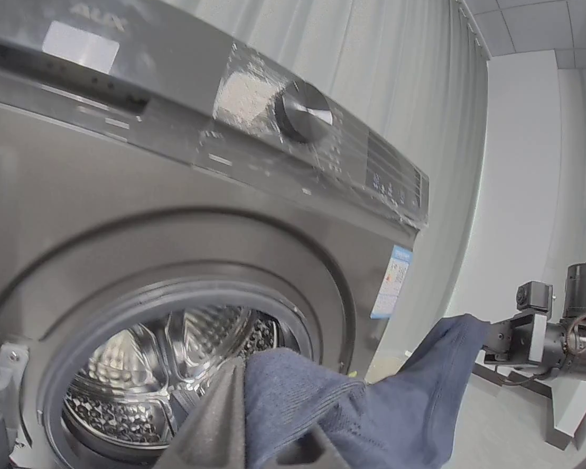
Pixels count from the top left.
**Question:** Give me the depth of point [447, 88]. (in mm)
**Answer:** 1625 mm.

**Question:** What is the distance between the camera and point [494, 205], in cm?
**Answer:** 212.4 cm.

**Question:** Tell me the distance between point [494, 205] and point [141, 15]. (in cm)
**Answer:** 270.7 cm.

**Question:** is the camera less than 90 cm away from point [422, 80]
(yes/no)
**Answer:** No.

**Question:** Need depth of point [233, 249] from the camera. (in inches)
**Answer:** 10.0 in.

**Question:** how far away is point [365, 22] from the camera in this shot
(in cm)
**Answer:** 105.8 cm.

